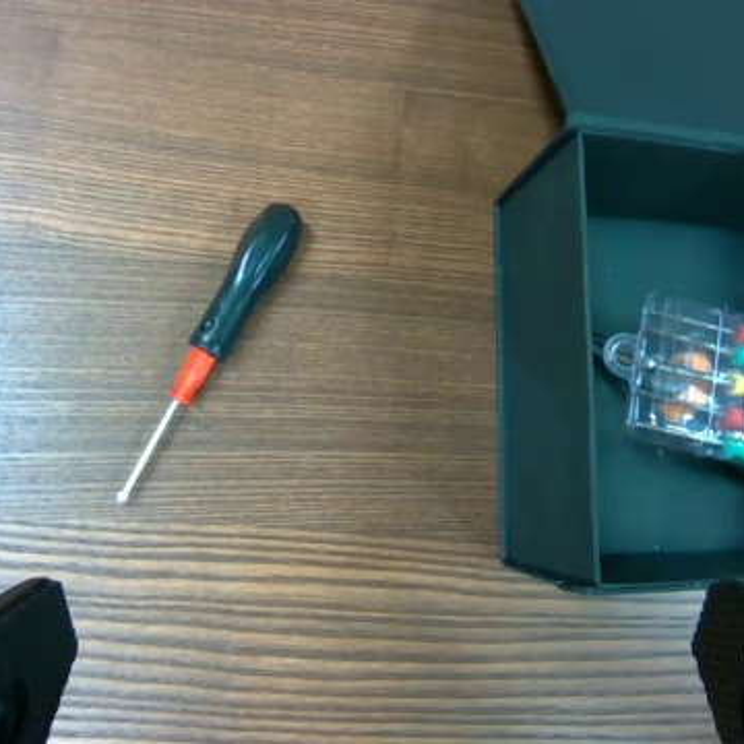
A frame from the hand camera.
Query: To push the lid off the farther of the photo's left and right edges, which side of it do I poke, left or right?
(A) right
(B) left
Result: A
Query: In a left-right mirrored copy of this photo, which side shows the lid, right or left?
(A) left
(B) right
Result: A
